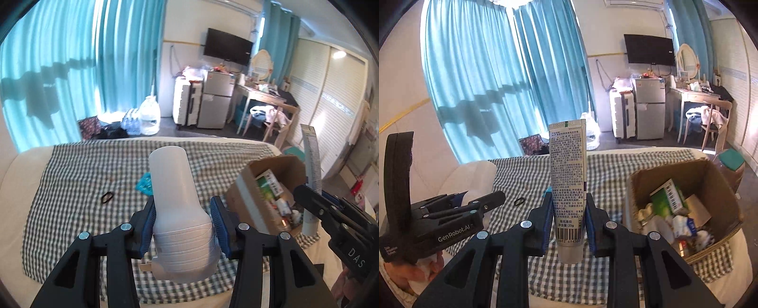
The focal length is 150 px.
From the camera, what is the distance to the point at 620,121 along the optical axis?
1663 millimetres

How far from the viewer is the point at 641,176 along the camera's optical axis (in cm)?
31.9

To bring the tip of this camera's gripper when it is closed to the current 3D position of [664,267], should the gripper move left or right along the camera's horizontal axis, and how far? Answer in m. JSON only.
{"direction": "right", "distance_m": 0.042}

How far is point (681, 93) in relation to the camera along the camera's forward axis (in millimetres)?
1245

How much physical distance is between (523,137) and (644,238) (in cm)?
202.4

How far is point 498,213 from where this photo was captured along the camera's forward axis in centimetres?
48.8

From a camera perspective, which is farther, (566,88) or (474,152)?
(566,88)

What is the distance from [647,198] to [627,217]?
0.13 metres

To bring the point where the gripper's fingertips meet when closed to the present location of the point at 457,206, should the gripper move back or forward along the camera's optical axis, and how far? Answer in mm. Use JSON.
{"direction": "forward", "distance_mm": 20}

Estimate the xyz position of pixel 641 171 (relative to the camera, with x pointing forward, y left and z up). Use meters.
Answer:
(0.310, -0.170, -0.029)

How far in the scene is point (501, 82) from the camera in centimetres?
142.9

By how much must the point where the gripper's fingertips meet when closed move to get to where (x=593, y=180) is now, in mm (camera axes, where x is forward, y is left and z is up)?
(396, -90, -41)

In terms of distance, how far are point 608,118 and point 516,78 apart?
1439 millimetres

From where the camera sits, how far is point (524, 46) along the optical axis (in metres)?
1.64

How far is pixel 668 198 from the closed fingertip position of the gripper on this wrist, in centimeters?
29.9

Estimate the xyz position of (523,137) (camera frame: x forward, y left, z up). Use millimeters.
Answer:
(1940, 621, 300)

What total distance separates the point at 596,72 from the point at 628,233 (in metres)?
2.09

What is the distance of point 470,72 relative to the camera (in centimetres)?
92.4

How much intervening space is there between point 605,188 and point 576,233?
398 mm

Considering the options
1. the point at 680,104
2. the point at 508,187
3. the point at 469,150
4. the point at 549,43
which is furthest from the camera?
the point at 549,43

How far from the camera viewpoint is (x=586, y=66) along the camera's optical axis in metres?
1.71

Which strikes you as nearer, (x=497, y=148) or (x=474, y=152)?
(x=474, y=152)

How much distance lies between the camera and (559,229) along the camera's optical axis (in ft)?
0.34

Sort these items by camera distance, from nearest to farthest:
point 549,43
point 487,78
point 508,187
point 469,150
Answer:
point 508,187, point 469,150, point 487,78, point 549,43

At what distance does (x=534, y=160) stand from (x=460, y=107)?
2.813ft

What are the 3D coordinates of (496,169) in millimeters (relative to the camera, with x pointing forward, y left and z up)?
(721, 384, -54)

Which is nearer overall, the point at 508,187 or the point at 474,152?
the point at 508,187
